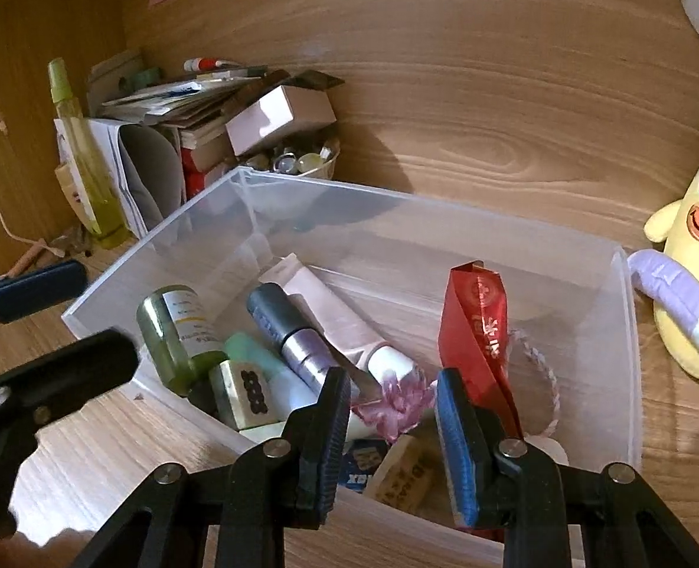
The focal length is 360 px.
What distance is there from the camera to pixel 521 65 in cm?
21.9

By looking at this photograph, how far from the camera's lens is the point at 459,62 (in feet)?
0.794

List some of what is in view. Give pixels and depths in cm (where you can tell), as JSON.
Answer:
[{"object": "pale mint tube", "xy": [257, 355], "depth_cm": 19.9}, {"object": "mahjong tile", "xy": [246, 391], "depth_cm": 16.6}, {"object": "glossy red foil packet", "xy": [473, 328], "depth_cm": 15.2}, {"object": "pink translucent charm", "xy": [397, 405], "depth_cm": 16.8}, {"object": "dark green glass bottle", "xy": [176, 332]}]

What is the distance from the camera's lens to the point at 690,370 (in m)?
0.143

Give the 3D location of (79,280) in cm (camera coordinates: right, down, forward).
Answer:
(-13.6, -0.2, 14.6)

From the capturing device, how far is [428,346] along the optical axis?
0.215m

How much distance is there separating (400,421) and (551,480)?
0.347 feet

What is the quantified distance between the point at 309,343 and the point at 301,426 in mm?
103

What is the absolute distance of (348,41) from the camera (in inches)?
10.70

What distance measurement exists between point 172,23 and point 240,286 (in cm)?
35.8

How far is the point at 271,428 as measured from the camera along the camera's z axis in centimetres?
15.8

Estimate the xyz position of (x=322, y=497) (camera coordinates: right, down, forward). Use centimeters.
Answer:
(-0.7, 4.5, 6.9)

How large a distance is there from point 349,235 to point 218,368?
0.121 m

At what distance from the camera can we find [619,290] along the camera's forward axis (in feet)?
0.459

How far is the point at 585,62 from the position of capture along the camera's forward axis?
0.190 metres

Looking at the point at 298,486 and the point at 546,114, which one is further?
the point at 546,114

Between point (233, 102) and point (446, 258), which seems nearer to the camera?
point (446, 258)

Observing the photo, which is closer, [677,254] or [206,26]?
[677,254]
